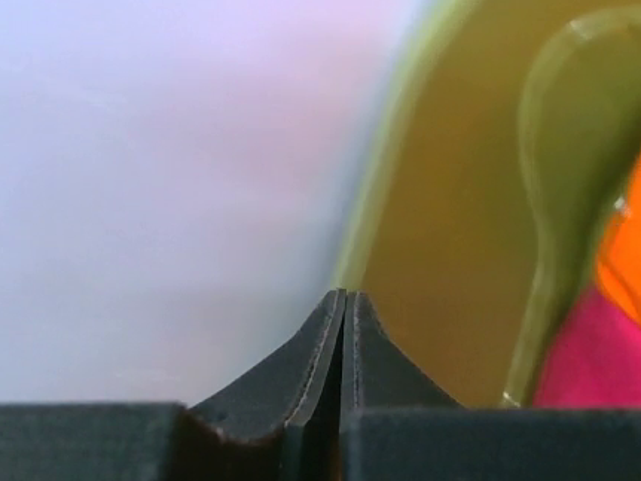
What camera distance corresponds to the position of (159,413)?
0.035 metres

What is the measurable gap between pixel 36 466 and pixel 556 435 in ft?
0.093

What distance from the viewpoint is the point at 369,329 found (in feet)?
0.370

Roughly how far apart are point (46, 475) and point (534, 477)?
2.6cm

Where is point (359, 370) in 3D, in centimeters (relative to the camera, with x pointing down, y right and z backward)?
(2.0, 0.6, -9.2)

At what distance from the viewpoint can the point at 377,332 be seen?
11.2 cm

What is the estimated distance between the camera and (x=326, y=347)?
4.12 inches

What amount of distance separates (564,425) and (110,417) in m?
0.026

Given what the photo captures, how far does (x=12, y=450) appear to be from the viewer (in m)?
0.034

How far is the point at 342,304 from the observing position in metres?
0.132

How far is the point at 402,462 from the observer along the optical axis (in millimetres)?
31

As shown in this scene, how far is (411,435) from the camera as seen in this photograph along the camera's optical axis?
0.032 meters

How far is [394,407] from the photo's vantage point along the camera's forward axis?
0.077 meters

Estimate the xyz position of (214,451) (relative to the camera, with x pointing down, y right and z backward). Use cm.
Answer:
(1.5, -0.7, -4.2)

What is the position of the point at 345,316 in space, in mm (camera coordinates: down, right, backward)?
(16, 6, -124)
